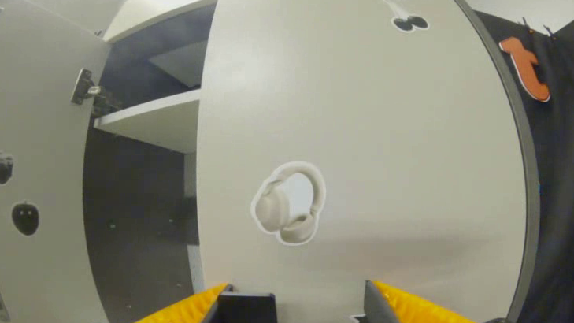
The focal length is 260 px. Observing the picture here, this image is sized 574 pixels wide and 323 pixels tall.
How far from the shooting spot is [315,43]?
0.583ft

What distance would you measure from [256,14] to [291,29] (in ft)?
0.145

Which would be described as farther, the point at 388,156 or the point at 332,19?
the point at 332,19

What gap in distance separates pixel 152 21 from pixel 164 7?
0.099 ft

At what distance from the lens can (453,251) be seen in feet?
0.429

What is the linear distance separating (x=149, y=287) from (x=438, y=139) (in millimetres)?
466

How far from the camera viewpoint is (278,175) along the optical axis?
159 millimetres

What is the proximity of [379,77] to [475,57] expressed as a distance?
0.341 feet

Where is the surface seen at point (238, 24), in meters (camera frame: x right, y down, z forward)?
(-0.044, -0.142, 0.195)

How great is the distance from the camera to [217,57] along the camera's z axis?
0.621 ft

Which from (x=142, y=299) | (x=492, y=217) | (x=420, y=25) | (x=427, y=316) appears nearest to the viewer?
(x=427, y=316)

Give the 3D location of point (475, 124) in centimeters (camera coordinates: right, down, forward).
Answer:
(13.8, -3.4, 14.7)

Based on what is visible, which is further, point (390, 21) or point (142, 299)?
point (142, 299)

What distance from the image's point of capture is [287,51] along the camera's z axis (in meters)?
0.180

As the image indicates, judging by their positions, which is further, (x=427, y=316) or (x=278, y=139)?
(x=278, y=139)

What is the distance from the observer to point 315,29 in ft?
0.595

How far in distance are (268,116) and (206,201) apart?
78 mm

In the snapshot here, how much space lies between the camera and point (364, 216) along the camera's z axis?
0.146m

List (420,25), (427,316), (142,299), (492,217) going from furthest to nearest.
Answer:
(142,299), (420,25), (492,217), (427,316)

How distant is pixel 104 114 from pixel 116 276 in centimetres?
27.4

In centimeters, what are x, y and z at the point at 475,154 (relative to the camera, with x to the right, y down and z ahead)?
(13.3, -0.9, 14.2)

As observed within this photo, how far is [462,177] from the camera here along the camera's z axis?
14.1cm

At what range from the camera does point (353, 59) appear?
6.70 inches
